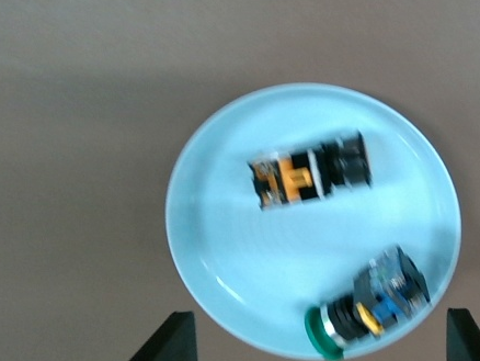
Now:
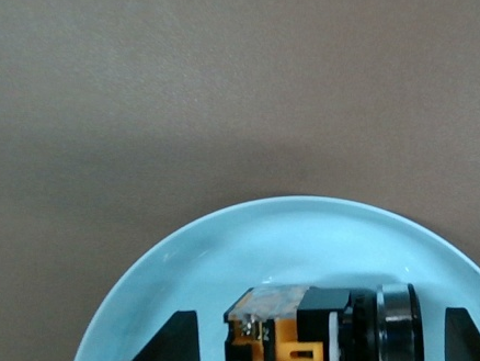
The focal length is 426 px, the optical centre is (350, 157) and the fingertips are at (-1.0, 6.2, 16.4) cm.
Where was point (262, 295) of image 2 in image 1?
[269, 151]
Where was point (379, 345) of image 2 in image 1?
[342, 167]
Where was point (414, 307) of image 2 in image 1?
[360, 144]
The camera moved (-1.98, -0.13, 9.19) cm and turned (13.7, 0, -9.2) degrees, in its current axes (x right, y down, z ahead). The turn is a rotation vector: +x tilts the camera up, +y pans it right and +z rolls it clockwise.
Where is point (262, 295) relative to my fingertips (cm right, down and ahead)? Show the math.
In image 1: (269, 151)
Lens distortion: small
Without the rotation = (269, 151) rotated by (-13.7, 0, 9.2) degrees = (261, 241)
Disparity in y = 241 − 295 = -54 px
Pixels from centre = 241 − 157 = 84 px
Depth = (focal length × move down − pixels from centre × move ahead) / disparity = (426 × (-0.13) − 84 × 9.19) / (-54) = (-55.38 − 771.96) / (-54) = -827.34 / (-54) = 15.3 cm
Right of the camera = (x − centre x) × depth / focal length = (262 − 350) × 15.3 / 426 = -3.2 cm
Down from the camera = (y − centre y) × depth / focal length = (295 − 157) × 15.3 / 426 = 5.0 cm
From the fingertips = (right, down, depth) − fingertips = (-3.2, 5.0, 15.3) − (-1.0, 6.2, 16.4) = (-2.2, -1.2, -1.1) cm
Would the fingertips close on that exact spot? maybe
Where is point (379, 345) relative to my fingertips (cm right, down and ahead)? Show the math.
In image 1: (342, 167)
Lens distortion: small
Without the rotation = (342, 167) rotated by (-13.7, 0, 9.2) degrees = (332, 270)
Disparity in y = 270 − 345 = -75 px
Pixels from centre = 270 − 157 = 113 px
Depth = (focal length × move down − pixels from centre × move ahead) / disparity = (426 × (-0.13) − 113 × 9.19) / (-75) = (-55.38 − 1038.47) / (-75) = -1093.85 / (-75) = 14.6 cm
Right of the camera = (x − centre x) × depth / focal length = (379 − 350) × 14.6 / 426 = 1.0 cm
Down from the camera = (y − centre y) × depth / focal length = (345 − 157) × 14.6 / 426 = 6.4 cm
From the fingertips = (right, down, depth) − fingertips = (1.0, 6.4, 14.6) − (-1.0, 6.2, 16.4) = (2.0, 0.2, -1.8) cm
Would the fingertips close on that exact spot? maybe
